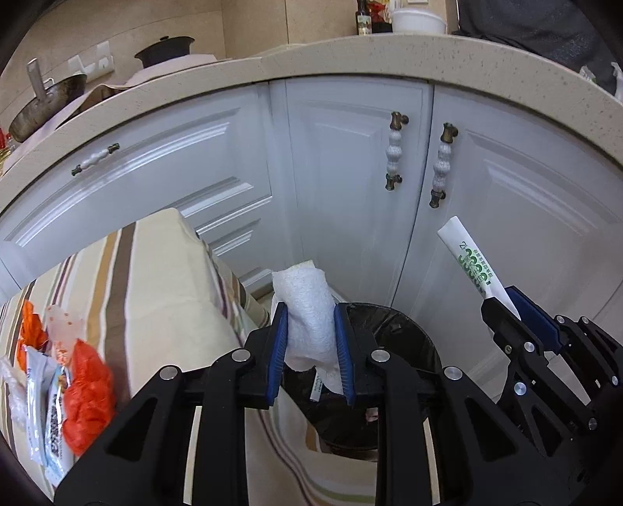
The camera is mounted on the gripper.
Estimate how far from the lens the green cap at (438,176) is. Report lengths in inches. The camera can't see the green cap from here.
Is a striped tablecloth in the frame? yep
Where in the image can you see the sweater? No sweater in view, so I can't say.
depth from camera for the white cabinet doors at (351,187)
Report lengths in inches. Depth: 17.5 in.
